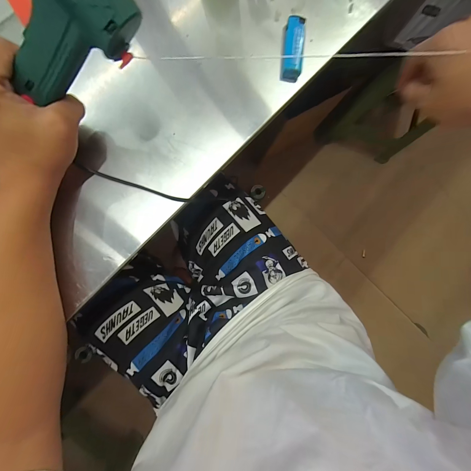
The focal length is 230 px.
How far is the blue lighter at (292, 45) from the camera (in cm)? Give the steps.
Edge pixels: (296, 15), (289, 82)
Real size ≈ 9.1 cm
Size in pixels = √((296 - 289)² + (82 - 15)²) = 67 px
Distance = focal length × real size / size in pixels = 230 × 9.1 / 67 = 31.2 cm
